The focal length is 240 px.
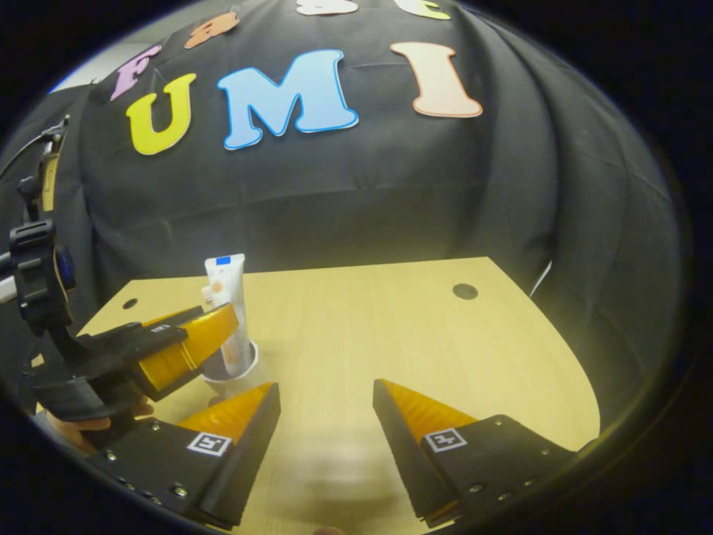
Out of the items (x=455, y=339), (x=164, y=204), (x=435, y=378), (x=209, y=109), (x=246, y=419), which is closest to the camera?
(x=246, y=419)

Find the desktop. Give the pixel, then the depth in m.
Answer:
[370,327], 0.384 m

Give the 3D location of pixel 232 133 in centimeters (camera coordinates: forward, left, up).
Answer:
(47.2, 31.0, 40.7)

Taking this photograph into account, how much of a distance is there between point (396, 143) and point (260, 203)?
1.249 ft

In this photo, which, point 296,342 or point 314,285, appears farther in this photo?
point 314,285

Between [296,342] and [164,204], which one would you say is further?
[164,204]

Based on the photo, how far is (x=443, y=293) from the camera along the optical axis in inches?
17.68

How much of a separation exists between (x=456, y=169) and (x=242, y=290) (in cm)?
53.2

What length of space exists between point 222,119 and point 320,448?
0.80 meters

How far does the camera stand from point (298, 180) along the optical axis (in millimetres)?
536

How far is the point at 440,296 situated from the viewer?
0.44 metres

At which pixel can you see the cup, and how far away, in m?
(231, 370), 0.212 m

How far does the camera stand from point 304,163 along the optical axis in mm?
515

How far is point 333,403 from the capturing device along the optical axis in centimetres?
25.6

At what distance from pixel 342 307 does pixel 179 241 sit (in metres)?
0.61

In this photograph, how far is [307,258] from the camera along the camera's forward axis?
0.64 metres

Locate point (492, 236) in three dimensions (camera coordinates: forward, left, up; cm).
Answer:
(56.2, -36.4, 9.4)

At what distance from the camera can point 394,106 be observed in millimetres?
428

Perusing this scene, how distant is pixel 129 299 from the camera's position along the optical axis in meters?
0.45
